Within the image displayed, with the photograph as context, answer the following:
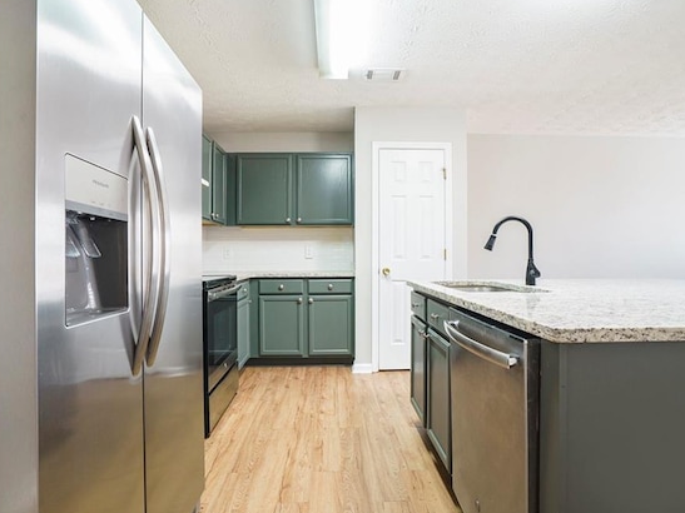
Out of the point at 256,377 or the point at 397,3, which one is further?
the point at 256,377

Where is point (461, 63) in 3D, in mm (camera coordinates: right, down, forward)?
(835, -1355, 2726)

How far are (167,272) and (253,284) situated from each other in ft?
8.58

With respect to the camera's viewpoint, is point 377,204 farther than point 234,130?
No

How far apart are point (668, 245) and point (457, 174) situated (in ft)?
10.4

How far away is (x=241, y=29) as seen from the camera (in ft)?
7.68

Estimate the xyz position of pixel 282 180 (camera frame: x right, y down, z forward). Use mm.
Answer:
(-588, -744, 3853)

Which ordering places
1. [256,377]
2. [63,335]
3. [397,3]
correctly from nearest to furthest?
[63,335] < [397,3] < [256,377]

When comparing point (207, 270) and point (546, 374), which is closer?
point (546, 374)

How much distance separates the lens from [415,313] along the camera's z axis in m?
2.24

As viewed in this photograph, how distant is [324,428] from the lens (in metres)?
2.31

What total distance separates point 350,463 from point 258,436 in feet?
1.96

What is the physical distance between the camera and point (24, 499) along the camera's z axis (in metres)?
0.68

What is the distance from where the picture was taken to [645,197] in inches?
183

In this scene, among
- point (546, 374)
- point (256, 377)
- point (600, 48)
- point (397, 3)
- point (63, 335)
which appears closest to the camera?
point (63, 335)

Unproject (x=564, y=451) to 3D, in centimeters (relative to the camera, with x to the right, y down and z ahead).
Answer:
(49, 43, 85)

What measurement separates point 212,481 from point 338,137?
11.4 feet

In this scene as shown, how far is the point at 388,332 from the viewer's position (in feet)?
11.7

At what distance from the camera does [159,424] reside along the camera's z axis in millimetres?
1169

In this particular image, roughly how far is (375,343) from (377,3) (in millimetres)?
2602

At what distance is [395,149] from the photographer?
3555 mm

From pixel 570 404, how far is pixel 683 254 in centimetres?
531

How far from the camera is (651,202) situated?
15.3 feet
